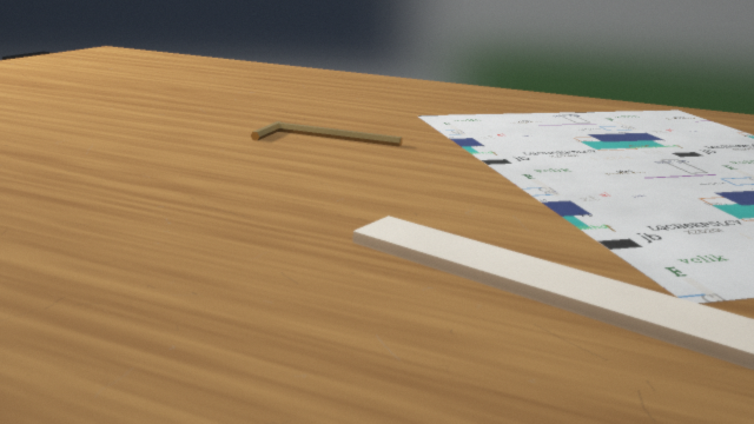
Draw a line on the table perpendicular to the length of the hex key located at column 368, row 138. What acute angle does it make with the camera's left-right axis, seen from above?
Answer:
71 degrees
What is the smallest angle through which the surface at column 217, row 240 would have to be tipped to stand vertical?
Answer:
90 degrees
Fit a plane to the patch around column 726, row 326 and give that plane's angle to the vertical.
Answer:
90 degrees
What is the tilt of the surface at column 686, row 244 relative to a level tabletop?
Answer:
0 degrees
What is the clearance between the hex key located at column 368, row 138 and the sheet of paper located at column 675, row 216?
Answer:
0.034 m
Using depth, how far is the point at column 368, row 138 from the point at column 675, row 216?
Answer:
0.180 m
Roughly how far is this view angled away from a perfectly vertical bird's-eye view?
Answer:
71 degrees
